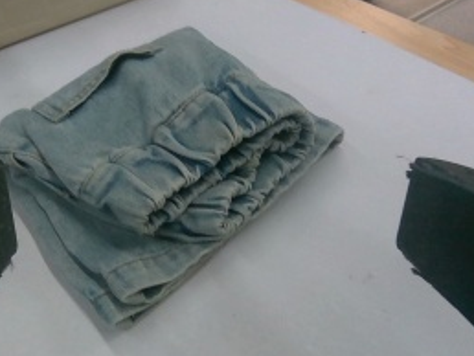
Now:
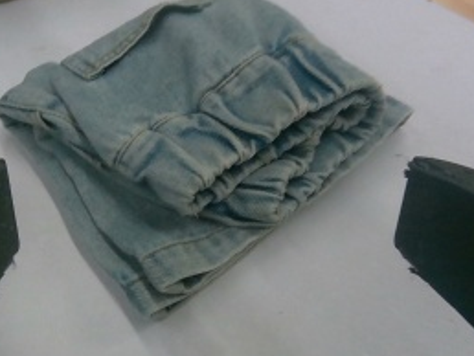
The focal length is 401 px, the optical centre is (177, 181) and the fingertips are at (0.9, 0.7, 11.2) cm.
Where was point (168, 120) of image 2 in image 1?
[125, 153]
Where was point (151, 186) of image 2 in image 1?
[112, 211]
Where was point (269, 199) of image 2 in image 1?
[215, 215]
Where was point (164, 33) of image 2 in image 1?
[122, 78]
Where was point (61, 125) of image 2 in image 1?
[32, 164]
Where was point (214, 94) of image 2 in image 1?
[164, 128]
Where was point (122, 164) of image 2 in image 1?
[85, 193]
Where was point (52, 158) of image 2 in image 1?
[27, 193]
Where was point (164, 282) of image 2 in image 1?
[125, 293]
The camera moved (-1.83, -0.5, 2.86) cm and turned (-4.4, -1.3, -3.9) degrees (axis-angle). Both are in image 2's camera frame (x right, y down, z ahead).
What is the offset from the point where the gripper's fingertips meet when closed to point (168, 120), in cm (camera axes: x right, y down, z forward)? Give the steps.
Match in image 1: (125, 153)
Lens distortion: small
Without the rotation = (125, 153) rotated by (4.4, 1.3, 3.9) degrees = (137, 119)
Disparity in x = 137 - 168 = -31 px
Pixels from centre = 137 - 177 = -40 px
Depth = (focal length * move right - pixels from centre * move ahead) / disparity = (401 * (-1.83) - (-40) * 2.86) / (-31) = (-733.83 - (-114.4)) / (-31) = -619.43 / (-31) = 20.0 cm
Right of the camera = (x - centre x) * depth / focal length = (168 - 177) * 20.0 / 401 = -0.4 cm
Down from the camera = (y - centre y) * depth / focal length = (120 - 181) * 20.0 / 401 = -3.0 cm
From the fingertips = (right, down, depth) - fingertips = (-0.4, -3.0, 20.0) - (0.9, 0.7, 11.2) = (-1.3, -3.7, 8.8) cm
Between the fingers? no
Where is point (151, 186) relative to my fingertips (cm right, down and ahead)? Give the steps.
Match in image 1: (112, 211)
Lens distortion: small
Without the rotation = (112, 211) rotated by (4.4, 1.3, 3.9) degrees = (121, 176)
Disparity in x = 121 - 151 = -30 px
Pixels from centre = 121 - 177 = -56 px
Depth = (focal length * move right - pixels from centre * move ahead) / disparity = (401 * (-1.83) - (-56) * 2.86) / (-30) = (-733.83 - (-160.16)) / (-30) = -573.67 / (-30) = 19.1 cm
Right of the camera = (x - centre x) * depth / focal length = (151 - 177) * 19.1 / 401 = -1.2 cm
Down from the camera = (y - centre y) * depth / focal length = (186 - 181) * 19.1 / 401 = 0.2 cm
From the fingertips = (right, down, depth) - fingertips = (-1.2, 0.2, 19.1) - (0.9, 0.7, 11.2) = (-2.1, -0.5, 7.9) cm
Between the fingers? no
